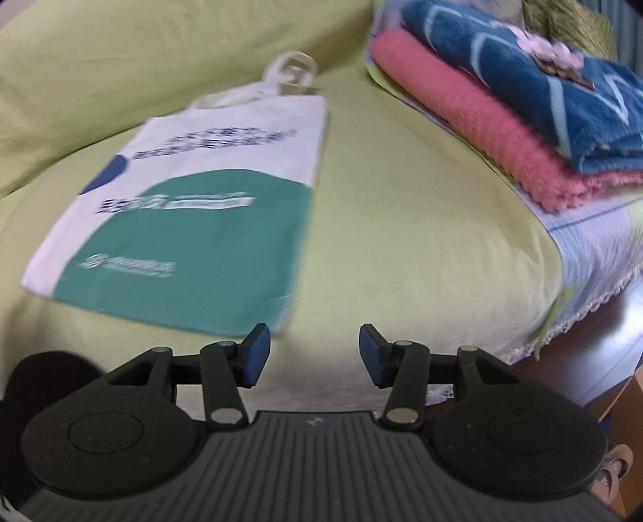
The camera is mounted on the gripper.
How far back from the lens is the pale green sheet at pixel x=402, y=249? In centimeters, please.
24.4 cm
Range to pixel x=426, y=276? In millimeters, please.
228 mm
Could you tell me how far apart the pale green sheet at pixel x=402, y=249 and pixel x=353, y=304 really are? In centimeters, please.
6.7 cm
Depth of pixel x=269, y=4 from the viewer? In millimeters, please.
420 mm
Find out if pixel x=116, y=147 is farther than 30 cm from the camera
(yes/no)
yes
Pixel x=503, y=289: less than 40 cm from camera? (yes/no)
yes
